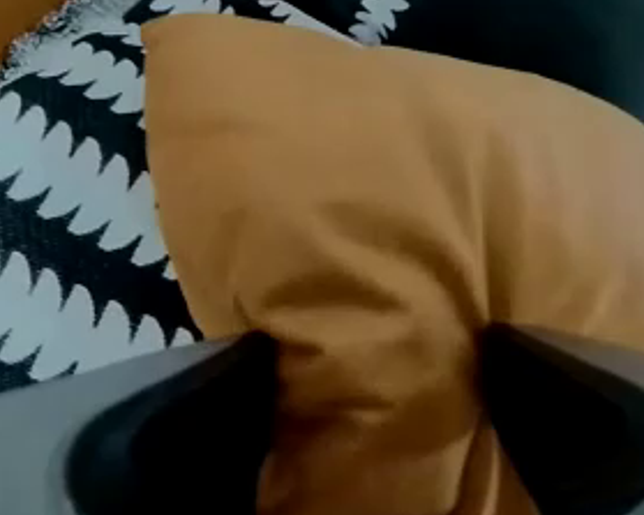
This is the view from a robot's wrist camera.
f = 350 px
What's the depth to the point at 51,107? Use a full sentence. The photo places the point at 51,107 at a depth of 0.150 m.
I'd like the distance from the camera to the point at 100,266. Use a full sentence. From the viewpoint of this photo, the point at 100,266 is 0.154 m away.
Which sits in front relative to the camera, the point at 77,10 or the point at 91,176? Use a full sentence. In the comparison between the point at 77,10 and the point at 91,176, the closer to the camera is the point at 91,176.
